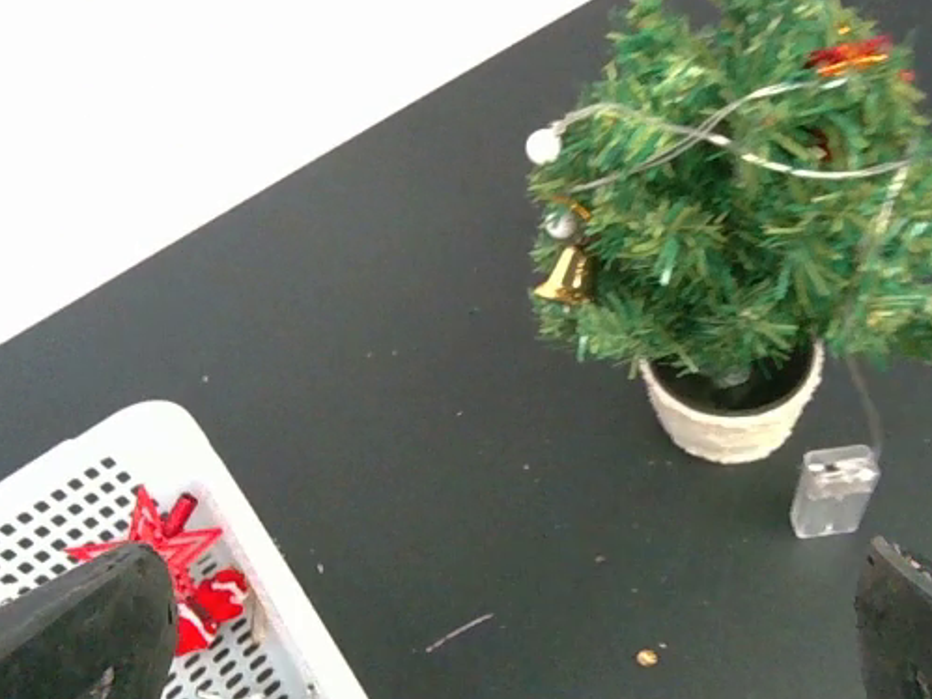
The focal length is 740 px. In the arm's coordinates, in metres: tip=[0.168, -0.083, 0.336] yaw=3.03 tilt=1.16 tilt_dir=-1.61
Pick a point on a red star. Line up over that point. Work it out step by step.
Red star: at (185, 546)
Going straight down, the gripper lands: below the picture
Gap right in the picture ≈ -0.262 m
Gap up in the picture ≈ 0.152 m
Picture right, in the arm's axes = (cos(yaw), sin(yaw)) = (cos(3.03), sin(3.03)) = (-0.994, 0.111)
Picture up, in the arm's axes = (-sin(yaw), cos(yaw)) = (-0.111, -0.994)
Move = gap right × picture right + gap up × picture up = -0.262 × (-0.994, 0.111) + 0.152 × (-0.111, -0.994) = (0.244, -0.180) m
Goal = tip + move = (0.168, -0.083) + (0.244, -0.180) = (0.412, -0.263) m
Distance to move = √(0.244² + (-0.180)²) = 0.303 m
Lined up already (within 0.02 m)? 0.303 ≥ 0.02, so no
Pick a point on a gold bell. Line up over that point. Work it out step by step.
Gold bell: at (572, 279)
Going straight down, the gripper lands: below the picture
Gap right in the picture ≈ -0.004 m
Gap up in the picture ≈ 0.213 m
Picture right, in the arm's axes = (cos(yaw), sin(yaw)) = (cos(3.03), sin(3.03)) = (-0.994, 0.111)
Picture up, in the arm's axes = (-sin(yaw), cos(yaw)) = (-0.111, -0.994)
Move = gap right × picture right + gap up × picture up = -0.004 × (-0.994, 0.111) + 0.213 × (-0.111, -0.994) = (-0.020, -0.212) m
Goal = tip + move = (0.168, -0.083) + (-0.020, -0.212) = (0.148, -0.295) m
Distance to move = √((-0.020)² + (-0.212)²) = 0.213 m
Lined up already (within 0.02 m)? 0.213 ≥ 0.02, so no
